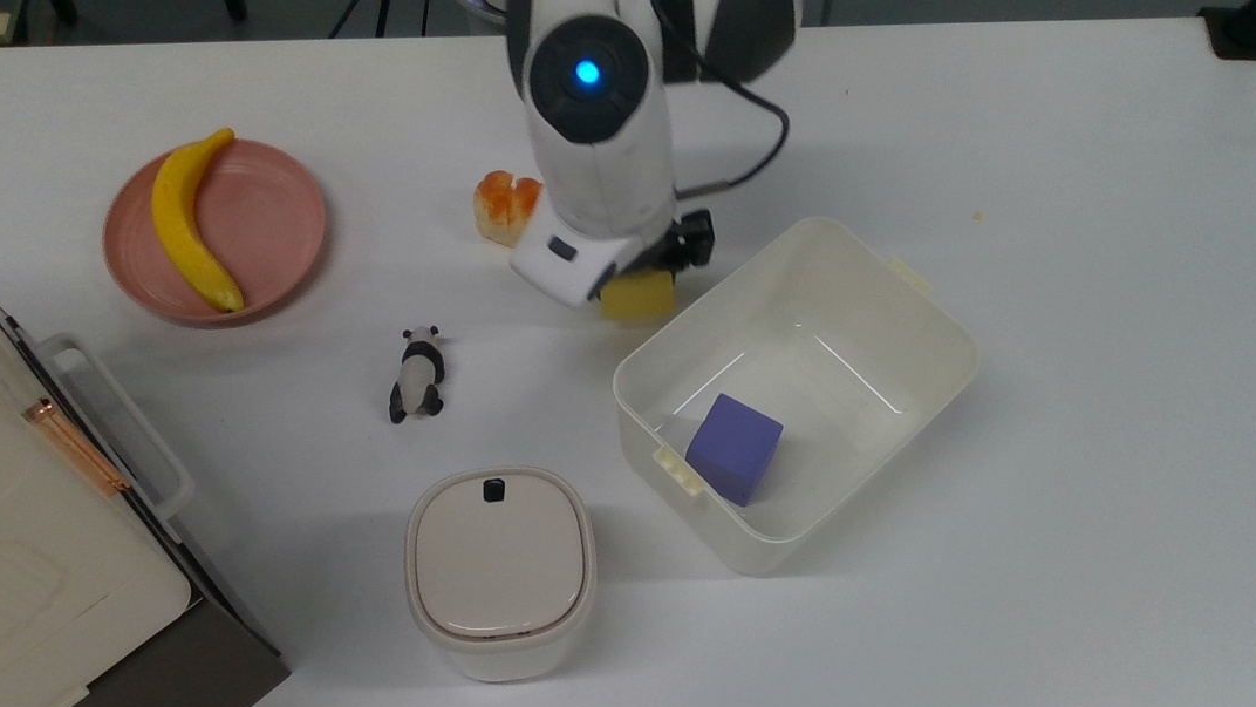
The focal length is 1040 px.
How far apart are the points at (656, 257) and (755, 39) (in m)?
0.20
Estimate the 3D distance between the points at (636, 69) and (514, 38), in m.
0.11
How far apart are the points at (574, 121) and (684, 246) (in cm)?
30.3
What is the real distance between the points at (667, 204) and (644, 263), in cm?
8.4
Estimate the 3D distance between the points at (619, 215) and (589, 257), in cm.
4.4
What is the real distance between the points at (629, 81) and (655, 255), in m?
0.22
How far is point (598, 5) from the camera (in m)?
0.60
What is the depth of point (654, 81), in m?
0.59
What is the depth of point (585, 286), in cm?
71.9
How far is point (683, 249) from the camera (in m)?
0.88
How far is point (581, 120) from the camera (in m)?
0.59
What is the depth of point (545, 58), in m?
0.59
